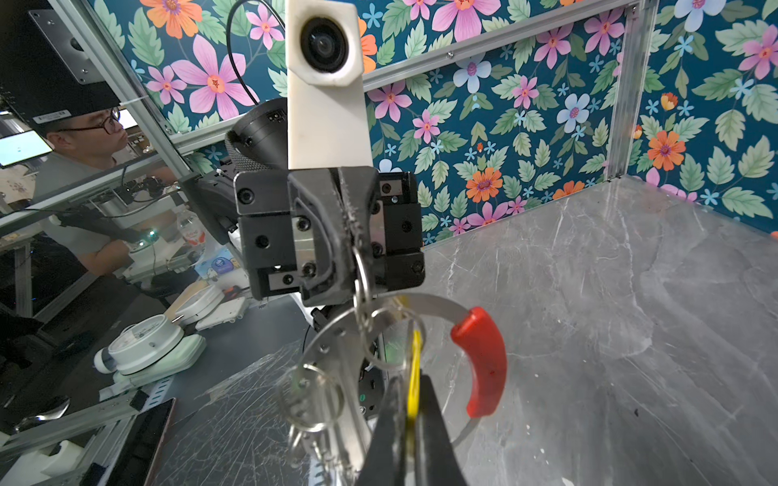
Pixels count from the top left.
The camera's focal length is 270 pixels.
Is the yellow tag within a radius of 4 cm around the gripper fingertips?
Yes
